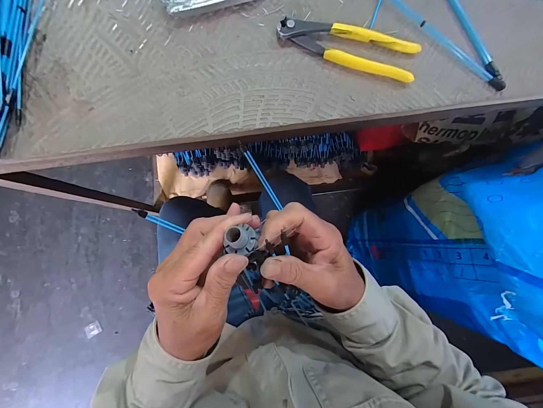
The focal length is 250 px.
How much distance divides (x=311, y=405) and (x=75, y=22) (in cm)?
49.0

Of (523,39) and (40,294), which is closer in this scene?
(523,39)

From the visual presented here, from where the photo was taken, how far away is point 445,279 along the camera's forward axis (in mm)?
514

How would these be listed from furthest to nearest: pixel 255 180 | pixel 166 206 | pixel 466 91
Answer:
pixel 255 180, pixel 166 206, pixel 466 91

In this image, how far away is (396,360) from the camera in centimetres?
24.0

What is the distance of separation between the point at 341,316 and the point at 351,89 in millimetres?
247

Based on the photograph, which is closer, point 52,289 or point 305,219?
point 305,219

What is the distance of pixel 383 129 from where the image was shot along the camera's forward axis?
0.63 metres

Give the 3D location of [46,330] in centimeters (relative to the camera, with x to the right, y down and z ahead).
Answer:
(-86.5, 48.6, 96.7)

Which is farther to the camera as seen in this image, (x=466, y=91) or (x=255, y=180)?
(x=255, y=180)

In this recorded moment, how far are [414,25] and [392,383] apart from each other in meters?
0.41

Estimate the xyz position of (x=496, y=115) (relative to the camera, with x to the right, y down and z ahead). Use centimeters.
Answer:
(44.1, -17.4, 49.4)

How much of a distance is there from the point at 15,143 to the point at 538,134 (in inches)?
33.62

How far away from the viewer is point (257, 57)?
30.3 cm

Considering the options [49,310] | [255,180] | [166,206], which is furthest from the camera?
[49,310]

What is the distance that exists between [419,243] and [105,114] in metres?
0.63

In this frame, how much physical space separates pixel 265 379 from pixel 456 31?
44.4 centimetres

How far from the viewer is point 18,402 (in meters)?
0.93

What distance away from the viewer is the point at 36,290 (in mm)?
979

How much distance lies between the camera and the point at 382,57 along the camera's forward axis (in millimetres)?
303

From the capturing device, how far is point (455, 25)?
302mm

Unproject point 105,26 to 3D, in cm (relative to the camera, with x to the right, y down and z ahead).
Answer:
(-20.3, -21.6, 30.6)

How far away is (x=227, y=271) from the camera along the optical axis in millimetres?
180
